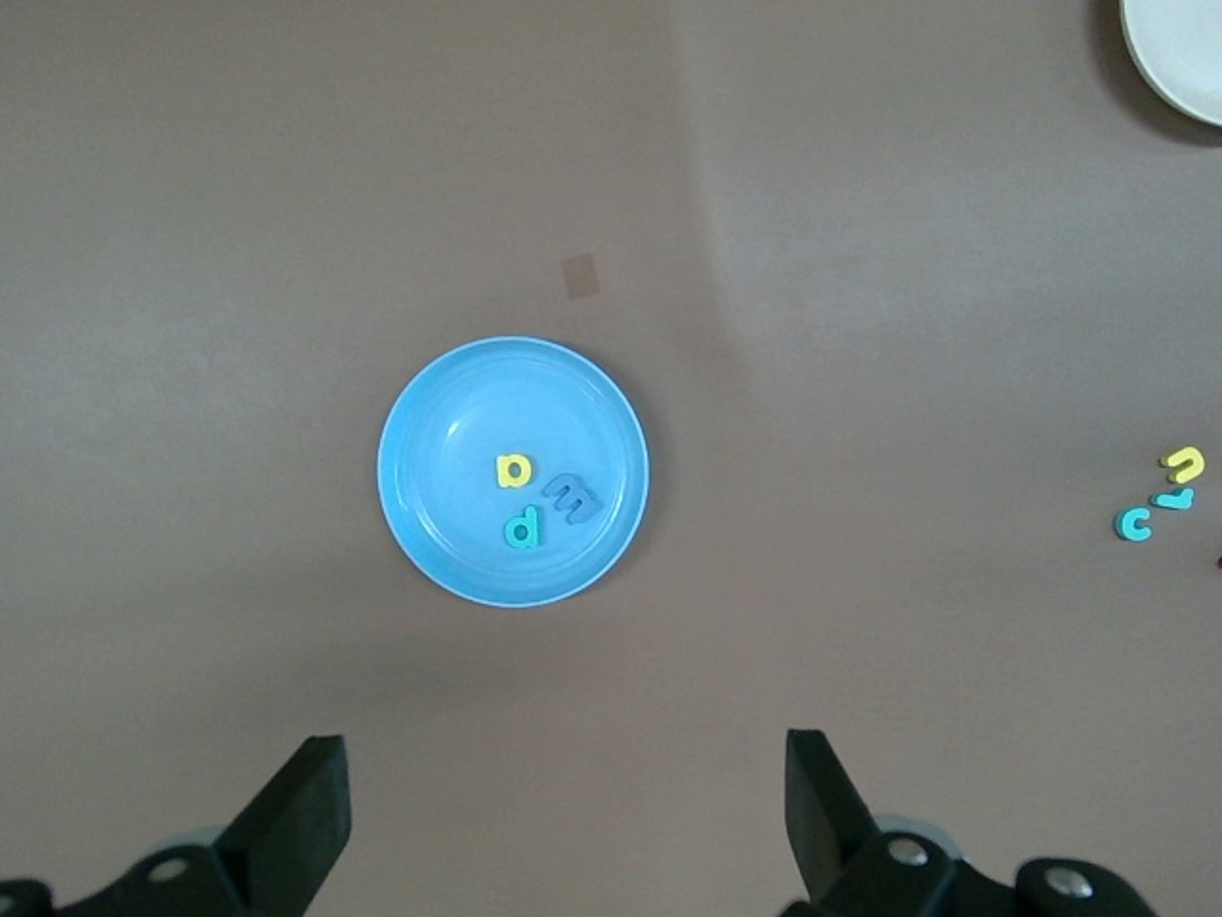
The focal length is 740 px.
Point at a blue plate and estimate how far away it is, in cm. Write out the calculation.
Location: (510, 453)
Edge pixels: (379, 472), (648, 472)
Size in the image = 648 - 379 = 269 px
Real size ≈ 19.7 cm
Distance from the camera = focal length × real size / size in the image = 740 × 19.7 / 269 = 54.2 cm
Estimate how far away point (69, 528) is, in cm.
57.1
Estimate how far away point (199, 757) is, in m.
0.588
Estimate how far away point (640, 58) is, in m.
0.531
